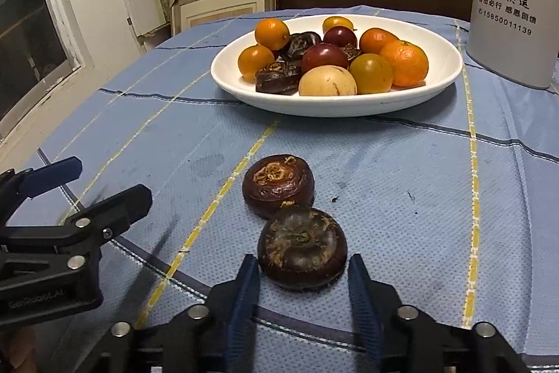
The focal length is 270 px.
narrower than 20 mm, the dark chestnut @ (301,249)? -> no
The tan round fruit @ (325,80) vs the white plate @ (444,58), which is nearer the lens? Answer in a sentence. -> For the tan round fruit @ (325,80) versus the white plate @ (444,58), closer to the camera is the tan round fruit.
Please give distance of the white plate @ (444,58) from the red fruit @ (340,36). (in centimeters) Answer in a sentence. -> The distance of the white plate @ (444,58) from the red fruit @ (340,36) is about 11.1 cm.
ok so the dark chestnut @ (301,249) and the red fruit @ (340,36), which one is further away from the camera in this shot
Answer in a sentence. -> Between the dark chestnut @ (301,249) and the red fruit @ (340,36), the more distant from the lens is the red fruit.
